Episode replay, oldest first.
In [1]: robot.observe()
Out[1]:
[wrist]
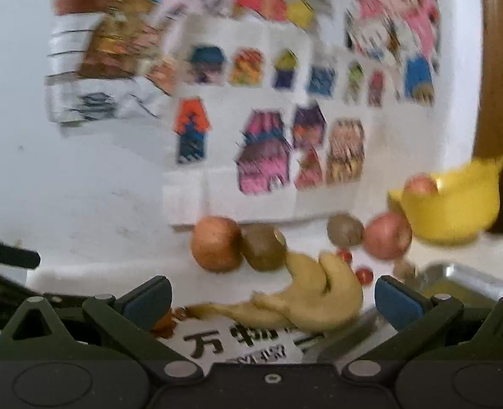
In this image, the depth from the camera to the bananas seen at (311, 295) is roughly 0.295 meters.
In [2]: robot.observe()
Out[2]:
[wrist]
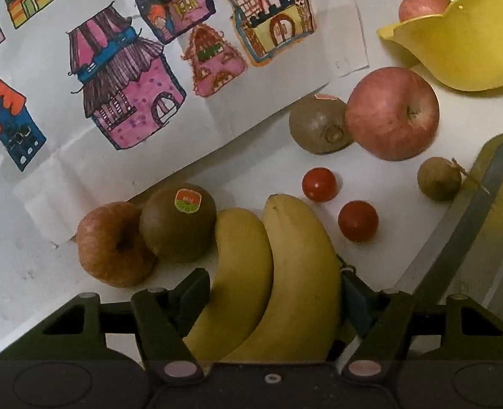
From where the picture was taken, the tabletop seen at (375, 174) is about 0.222 meters away.
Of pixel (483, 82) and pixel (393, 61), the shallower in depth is pixel (483, 82).
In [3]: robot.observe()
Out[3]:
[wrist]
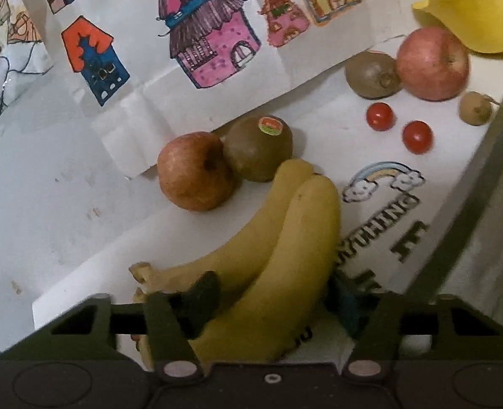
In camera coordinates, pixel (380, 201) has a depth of 0.197 meters.
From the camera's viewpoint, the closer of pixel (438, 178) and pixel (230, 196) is pixel (438, 178).
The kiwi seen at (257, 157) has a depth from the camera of 0.241 meters.
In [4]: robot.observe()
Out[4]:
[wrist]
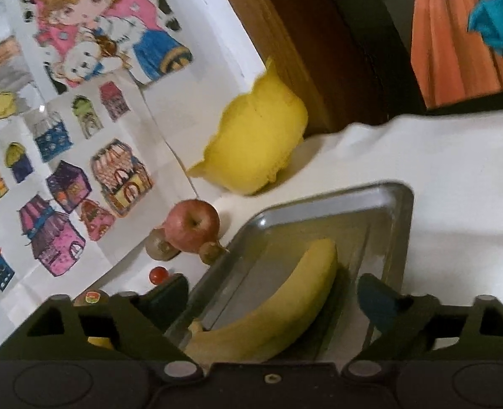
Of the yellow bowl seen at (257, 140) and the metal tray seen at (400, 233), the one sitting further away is the yellow bowl.
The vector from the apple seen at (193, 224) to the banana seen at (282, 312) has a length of 0.215 meters.
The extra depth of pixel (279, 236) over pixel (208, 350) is 0.145 meters.
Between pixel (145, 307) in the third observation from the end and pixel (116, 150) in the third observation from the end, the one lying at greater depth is pixel (116, 150) in the third observation from the end.
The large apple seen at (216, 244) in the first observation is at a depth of 0.356 meters.
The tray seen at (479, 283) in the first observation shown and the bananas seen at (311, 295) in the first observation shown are 0.254 meters apart.
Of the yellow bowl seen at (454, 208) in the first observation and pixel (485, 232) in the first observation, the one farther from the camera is pixel (485, 232) in the first observation.
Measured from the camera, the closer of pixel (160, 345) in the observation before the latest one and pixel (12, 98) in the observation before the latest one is pixel (160, 345) in the observation before the latest one.
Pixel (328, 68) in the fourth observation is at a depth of 0.561 meters.
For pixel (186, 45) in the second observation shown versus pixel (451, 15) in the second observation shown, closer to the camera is pixel (451, 15) in the second observation shown.
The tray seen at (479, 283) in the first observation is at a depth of 0.335 meters.
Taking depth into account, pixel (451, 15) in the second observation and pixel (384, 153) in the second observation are 0.120 meters apart.
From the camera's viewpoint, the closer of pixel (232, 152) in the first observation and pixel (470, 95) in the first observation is pixel (232, 152) in the first observation.
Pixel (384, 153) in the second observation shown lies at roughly 0.210 meters from the camera.
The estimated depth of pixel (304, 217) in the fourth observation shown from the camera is 0.344 meters.
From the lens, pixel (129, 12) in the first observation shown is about 0.289 meters away.
